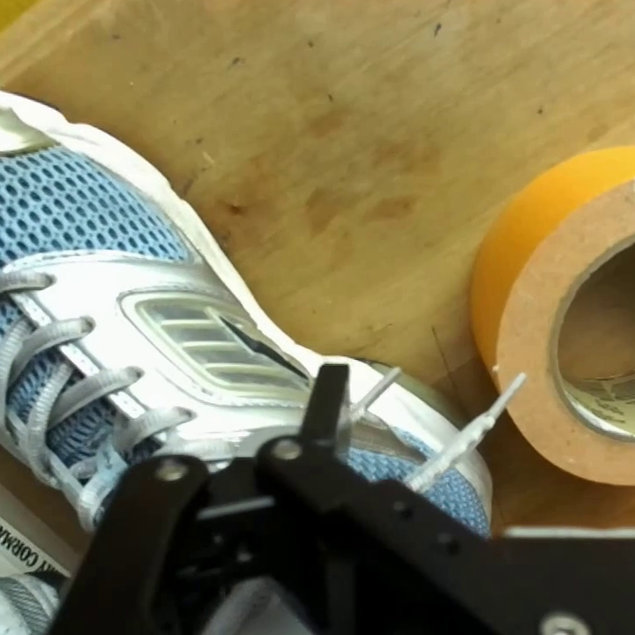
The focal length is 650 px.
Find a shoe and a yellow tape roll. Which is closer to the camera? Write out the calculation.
Shoe: at (35, 279), depth ≈ 16.9 cm
Yellow tape roll: at (619, 197), depth ≈ 20.0 cm
Depths: 16.9 < 20.0
Answer: shoe
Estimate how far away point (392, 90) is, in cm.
22.7
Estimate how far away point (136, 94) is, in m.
0.219
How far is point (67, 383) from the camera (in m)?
0.170
